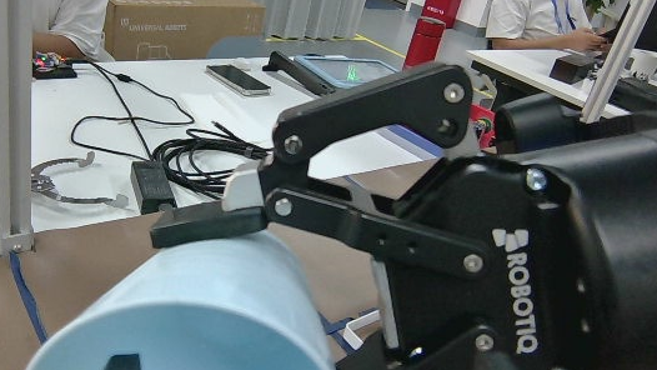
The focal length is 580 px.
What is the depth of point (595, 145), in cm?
17.3
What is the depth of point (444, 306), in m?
0.178
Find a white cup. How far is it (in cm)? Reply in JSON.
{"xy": [217, 316], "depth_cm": 13.7}
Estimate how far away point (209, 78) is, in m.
1.334
